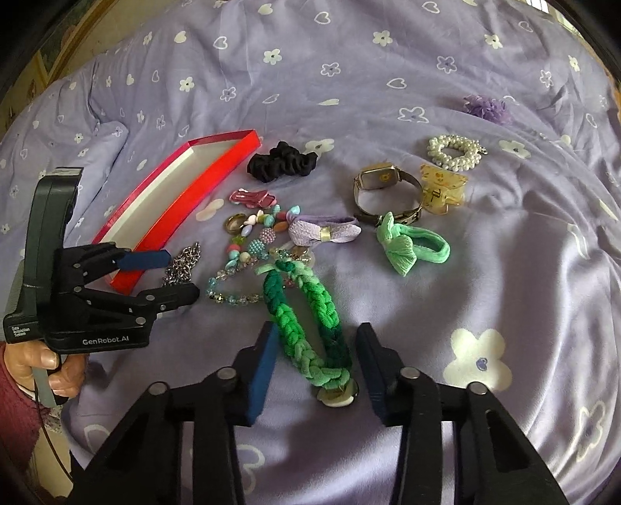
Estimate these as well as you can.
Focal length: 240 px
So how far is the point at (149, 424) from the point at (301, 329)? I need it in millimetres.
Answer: roughly 95 millimeters
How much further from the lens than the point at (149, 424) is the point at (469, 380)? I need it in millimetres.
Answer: roughly 38 millimeters
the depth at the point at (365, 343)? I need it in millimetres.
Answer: roughly 99 millimeters
